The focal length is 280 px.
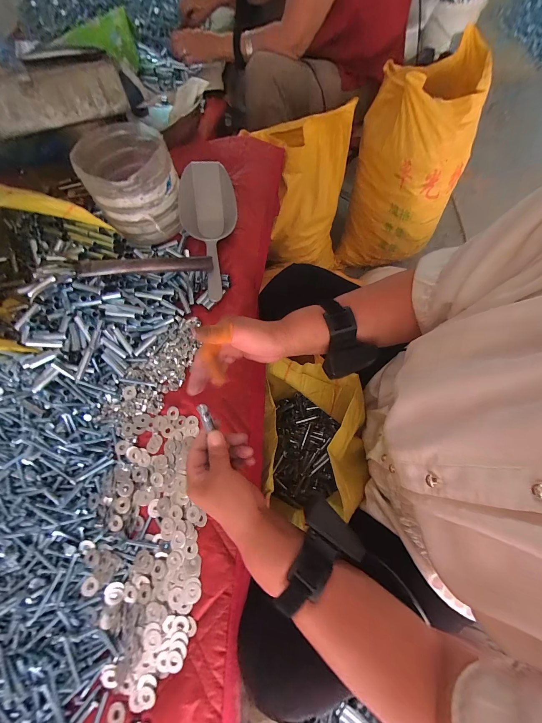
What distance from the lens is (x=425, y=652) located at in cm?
25.5

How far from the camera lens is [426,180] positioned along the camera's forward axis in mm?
714

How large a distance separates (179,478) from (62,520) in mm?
167

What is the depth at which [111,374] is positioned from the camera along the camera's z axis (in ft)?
1.551

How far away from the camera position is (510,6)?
136.5 cm

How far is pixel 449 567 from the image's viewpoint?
25.2 centimetres

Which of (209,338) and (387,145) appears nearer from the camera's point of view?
(209,338)

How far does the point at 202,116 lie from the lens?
0.694 m

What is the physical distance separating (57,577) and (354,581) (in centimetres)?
38.7

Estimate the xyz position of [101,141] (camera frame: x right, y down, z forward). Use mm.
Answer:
(-298, -386, 489)

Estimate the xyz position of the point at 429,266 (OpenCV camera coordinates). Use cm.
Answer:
(18.6, -11.2, 32.8)

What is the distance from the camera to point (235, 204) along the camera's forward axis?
560 mm

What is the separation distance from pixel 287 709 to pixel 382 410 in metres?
0.356

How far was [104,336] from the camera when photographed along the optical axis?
1.511 ft

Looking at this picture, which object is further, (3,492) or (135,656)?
(3,492)

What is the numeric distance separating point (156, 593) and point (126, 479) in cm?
15.5

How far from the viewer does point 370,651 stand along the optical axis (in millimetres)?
244

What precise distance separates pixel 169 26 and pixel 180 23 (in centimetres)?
3.0

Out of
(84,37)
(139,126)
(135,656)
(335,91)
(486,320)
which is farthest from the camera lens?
(335,91)

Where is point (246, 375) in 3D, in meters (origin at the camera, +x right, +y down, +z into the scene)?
(-0.041, 0.023, 0.466)

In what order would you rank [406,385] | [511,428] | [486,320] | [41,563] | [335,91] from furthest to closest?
[335,91] → [41,563] → [406,385] → [486,320] → [511,428]

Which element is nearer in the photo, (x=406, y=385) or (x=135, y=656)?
(x=406, y=385)

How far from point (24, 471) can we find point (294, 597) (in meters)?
0.416
